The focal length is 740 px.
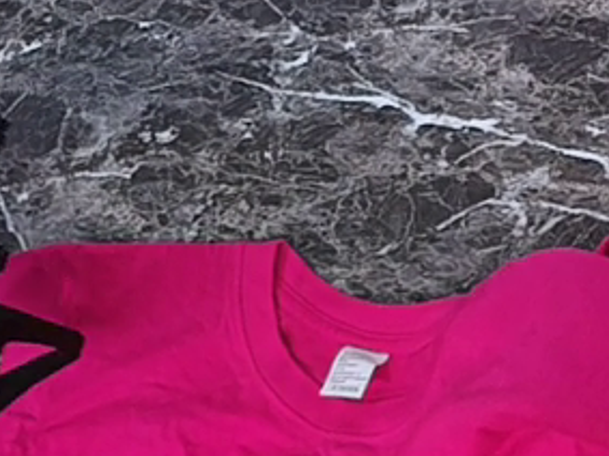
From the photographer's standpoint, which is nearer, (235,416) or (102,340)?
(235,416)

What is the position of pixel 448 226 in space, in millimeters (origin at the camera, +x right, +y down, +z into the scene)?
(88, -1, 444)

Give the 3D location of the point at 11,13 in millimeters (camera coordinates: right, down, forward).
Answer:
(-246, -184, 574)

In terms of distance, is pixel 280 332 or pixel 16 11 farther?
pixel 16 11

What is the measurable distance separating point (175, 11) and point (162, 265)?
216mm

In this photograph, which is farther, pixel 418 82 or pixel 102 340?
pixel 418 82

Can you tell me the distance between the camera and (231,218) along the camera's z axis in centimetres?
46.1

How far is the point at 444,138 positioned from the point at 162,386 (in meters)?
0.236

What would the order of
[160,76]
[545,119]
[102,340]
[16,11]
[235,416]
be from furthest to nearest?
[16,11]
[160,76]
[545,119]
[102,340]
[235,416]

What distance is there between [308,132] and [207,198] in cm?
8.0

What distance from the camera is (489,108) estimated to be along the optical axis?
479 millimetres

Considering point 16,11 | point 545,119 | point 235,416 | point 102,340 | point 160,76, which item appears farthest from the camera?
point 16,11

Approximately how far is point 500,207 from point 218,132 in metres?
0.192

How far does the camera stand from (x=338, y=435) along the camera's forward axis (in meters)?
0.377

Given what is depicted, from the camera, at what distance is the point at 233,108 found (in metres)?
0.500

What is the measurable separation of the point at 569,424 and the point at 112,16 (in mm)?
460

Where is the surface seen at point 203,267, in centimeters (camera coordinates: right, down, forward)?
(-6.2, 2.4, 44.6)

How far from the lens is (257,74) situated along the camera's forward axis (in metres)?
0.511

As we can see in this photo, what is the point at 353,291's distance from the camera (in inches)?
16.99

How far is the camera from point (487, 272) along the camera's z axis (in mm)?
428

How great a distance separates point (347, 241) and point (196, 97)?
15.5cm

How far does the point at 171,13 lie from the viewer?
547 mm

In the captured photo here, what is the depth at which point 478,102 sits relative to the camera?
482 mm
